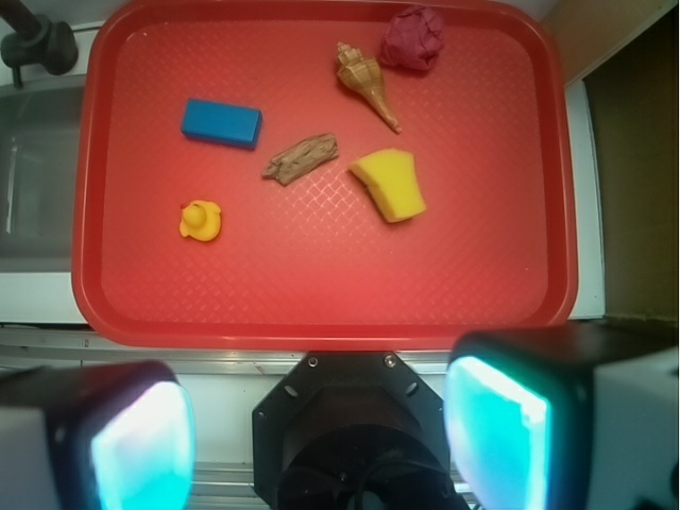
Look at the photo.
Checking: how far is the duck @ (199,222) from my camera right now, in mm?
263 mm

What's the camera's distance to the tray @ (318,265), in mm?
282 mm

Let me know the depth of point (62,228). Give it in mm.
286 mm

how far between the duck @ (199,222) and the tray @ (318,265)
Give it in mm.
97 mm

